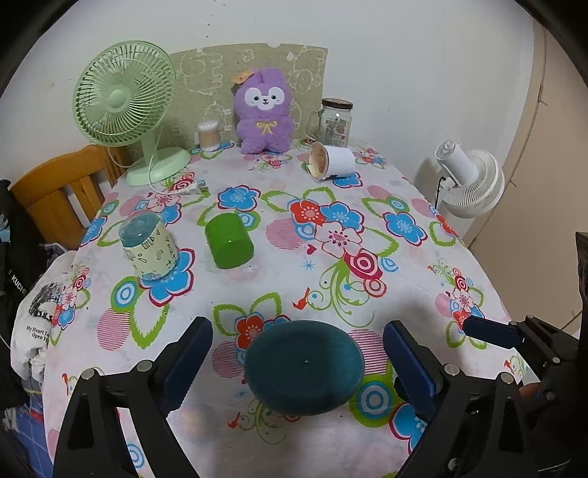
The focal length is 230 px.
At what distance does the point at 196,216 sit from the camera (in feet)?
1.097

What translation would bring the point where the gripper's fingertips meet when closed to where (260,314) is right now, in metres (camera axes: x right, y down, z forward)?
(-0.038, 0.027, 0.104)

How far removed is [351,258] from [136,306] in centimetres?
28.5

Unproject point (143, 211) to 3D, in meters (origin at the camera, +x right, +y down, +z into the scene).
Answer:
(-0.278, -0.082, 0.340)

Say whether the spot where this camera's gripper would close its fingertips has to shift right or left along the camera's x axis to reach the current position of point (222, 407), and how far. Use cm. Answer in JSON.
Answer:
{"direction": "left", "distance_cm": 6.7}

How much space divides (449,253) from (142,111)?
0.590m

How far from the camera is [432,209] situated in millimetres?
402

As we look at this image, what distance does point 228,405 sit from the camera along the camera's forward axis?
168mm

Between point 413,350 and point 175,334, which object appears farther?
point 175,334

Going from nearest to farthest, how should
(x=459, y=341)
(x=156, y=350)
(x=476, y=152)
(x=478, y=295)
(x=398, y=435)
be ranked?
(x=398, y=435) → (x=156, y=350) → (x=459, y=341) → (x=478, y=295) → (x=476, y=152)

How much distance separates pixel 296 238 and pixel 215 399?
225 millimetres

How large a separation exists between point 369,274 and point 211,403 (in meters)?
0.234

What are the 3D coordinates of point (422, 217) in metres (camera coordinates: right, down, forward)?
(0.241, -0.075, 0.377)

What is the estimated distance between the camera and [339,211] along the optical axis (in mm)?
361

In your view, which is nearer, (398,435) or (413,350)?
(413,350)

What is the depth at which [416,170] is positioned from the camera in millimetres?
764

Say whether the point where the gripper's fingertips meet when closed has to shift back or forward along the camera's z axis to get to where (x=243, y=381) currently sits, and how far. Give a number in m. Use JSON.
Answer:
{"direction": "forward", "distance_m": 0.054}

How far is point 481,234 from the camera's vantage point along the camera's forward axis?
1.006 m

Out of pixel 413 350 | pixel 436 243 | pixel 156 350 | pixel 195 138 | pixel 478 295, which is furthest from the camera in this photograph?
pixel 195 138

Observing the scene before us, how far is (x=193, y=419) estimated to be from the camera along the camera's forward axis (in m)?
0.153

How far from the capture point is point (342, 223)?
34.2cm

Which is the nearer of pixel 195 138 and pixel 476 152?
pixel 195 138

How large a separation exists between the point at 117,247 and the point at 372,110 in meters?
0.731

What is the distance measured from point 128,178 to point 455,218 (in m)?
1.404

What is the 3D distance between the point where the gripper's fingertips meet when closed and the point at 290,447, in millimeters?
133

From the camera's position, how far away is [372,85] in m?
0.493

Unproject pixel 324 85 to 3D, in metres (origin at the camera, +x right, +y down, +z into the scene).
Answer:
(0.077, -0.462, 0.482)
